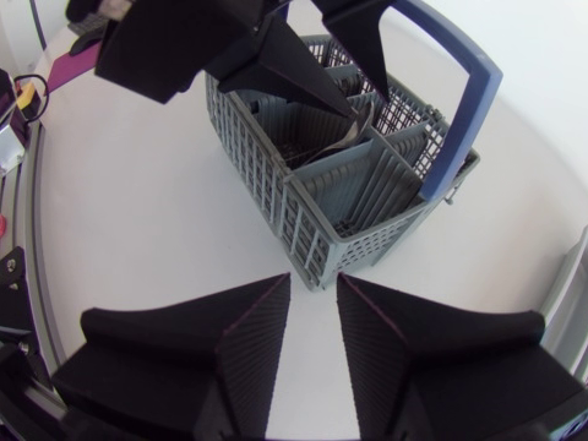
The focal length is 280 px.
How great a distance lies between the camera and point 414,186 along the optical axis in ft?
0.553

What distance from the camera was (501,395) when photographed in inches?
1.12

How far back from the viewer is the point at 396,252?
27.0 cm

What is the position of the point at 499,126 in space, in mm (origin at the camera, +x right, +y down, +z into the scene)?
(400, -181, 415)

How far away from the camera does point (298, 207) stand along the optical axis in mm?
163

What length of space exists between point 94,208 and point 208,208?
14.8 centimetres

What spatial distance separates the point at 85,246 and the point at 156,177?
11.8 centimetres

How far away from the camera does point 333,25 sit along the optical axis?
0.289 feet

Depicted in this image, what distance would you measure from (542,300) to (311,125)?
1.187 ft

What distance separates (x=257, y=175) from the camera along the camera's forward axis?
8.41 inches

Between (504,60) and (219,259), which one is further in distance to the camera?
(504,60)

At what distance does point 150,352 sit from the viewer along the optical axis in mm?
39

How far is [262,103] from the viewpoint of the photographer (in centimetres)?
23.4

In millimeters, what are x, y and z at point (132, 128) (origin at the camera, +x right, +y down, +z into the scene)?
(-232, -127, 333)

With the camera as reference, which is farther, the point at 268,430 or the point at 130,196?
the point at 130,196

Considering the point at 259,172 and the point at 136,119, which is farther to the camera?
the point at 136,119

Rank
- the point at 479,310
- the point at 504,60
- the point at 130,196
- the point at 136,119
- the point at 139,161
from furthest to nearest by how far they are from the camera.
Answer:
the point at 504,60
the point at 136,119
the point at 139,161
the point at 130,196
the point at 479,310

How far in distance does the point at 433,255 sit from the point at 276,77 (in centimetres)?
24.1

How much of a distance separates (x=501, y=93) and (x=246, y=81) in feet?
2.182

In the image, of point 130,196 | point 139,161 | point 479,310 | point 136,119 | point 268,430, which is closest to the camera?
point 268,430

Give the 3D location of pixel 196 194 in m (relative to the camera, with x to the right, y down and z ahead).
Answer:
(-0.105, -0.027, 0.287)

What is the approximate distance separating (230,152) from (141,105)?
0.228 m

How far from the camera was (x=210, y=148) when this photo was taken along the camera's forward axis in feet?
1.051
